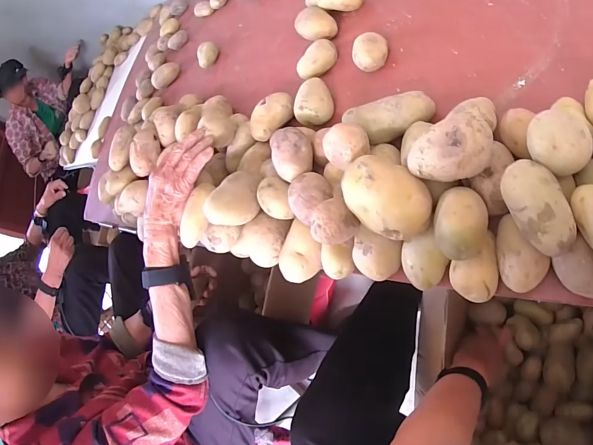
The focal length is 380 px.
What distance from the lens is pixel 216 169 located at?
0.580 metres

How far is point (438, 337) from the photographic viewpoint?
526 mm

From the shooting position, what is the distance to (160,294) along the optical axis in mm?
481

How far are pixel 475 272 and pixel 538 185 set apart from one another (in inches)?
4.24

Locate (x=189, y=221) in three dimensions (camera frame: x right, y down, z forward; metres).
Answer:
(-0.140, -0.002, 0.471)

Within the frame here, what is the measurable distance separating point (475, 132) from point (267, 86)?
426 millimetres

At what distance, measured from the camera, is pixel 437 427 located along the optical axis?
0.299m

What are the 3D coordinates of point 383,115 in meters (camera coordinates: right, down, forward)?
(0.096, -0.125, 0.415)

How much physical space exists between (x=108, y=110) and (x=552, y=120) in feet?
4.087

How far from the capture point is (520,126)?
318mm

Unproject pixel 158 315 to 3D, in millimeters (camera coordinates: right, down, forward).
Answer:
(-197, 120, 481)

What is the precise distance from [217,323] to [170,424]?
16.6cm

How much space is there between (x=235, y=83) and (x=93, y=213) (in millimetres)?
630

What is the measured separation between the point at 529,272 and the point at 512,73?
25.8 cm

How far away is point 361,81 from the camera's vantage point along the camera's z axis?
1.676ft

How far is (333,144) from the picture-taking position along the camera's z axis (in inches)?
16.01

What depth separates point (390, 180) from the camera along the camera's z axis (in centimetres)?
33.8

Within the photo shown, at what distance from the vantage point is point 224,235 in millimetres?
496
